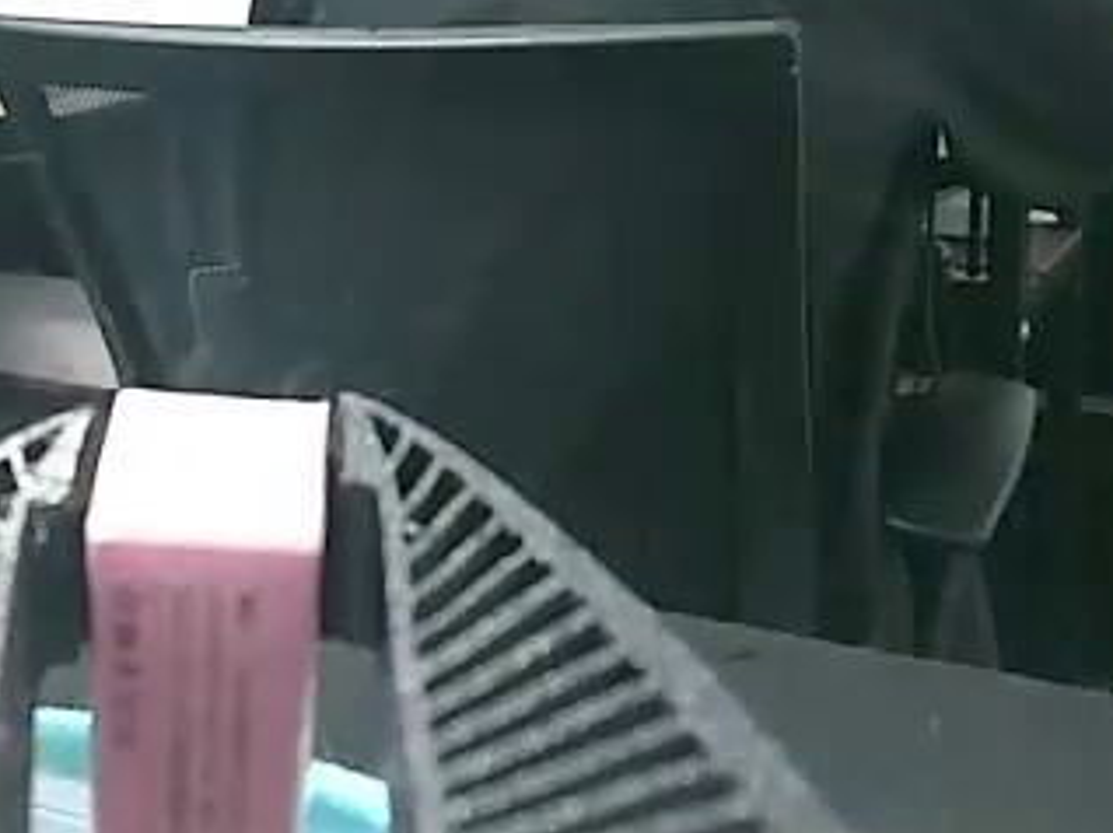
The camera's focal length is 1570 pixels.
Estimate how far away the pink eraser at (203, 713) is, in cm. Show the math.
Actual size ≈ 1.7 cm
Endpoints: (97, 711), (311, 717)
Size in pixels = sqrt((311 - 97)^2 + (717 - 711)^2) = 214 px
Distance = focal length * actual size / size in pixels = 1570 * 1.7 / 214 = 12.5 cm
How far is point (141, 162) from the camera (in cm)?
87.9
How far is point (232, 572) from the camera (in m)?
0.121
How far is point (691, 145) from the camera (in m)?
0.716
